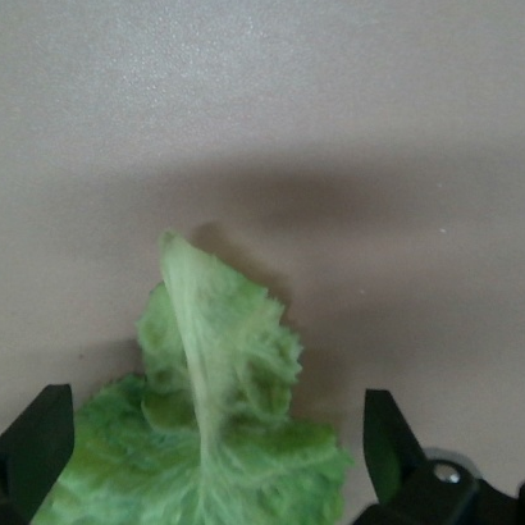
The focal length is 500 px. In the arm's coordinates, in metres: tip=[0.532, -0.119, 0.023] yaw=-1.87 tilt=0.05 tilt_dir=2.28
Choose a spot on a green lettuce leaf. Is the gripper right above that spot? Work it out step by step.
Green lettuce leaf: pixel (208, 424)
Spot straight below the gripper: (224, 386)
Error right in the picture ≈ -0.006 m
Error up in the picture ≈ -0.014 m
Picture right, in the arm's axes = (cos(yaw), sin(yaw)) = (cos(-1.87), sin(-1.87)) = (-0.295, -0.956)
Picture up, in the arm's axes = (-sin(yaw), cos(yaw)) = (0.956, -0.295)
Move = error right * picture right + error up * picture up = -0.006 * (-0.295, -0.956) + (-0.014) * (0.956, -0.295) = (-0.012, 0.010) m
New position = tip + move = (0.532, -0.119) + (-0.012, 0.010) = (0.520, -0.109) m
Length of the move = sqrt((-0.012)^2 + 0.010^2) = 0.016 m
Lined up (within 0.02 m)? 0.016 < 0.02, so yes
